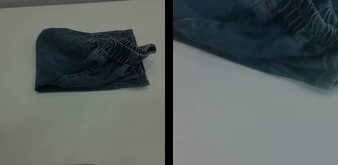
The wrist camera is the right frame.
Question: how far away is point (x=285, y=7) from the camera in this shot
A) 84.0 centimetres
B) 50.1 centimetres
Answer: B

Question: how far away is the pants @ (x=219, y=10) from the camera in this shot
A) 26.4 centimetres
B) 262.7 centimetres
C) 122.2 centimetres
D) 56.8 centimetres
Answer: D

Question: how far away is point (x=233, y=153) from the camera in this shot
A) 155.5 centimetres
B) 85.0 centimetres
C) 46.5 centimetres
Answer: C

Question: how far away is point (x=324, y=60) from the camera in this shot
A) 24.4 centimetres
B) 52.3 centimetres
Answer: B

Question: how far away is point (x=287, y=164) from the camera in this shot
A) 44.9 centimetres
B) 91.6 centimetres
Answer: A

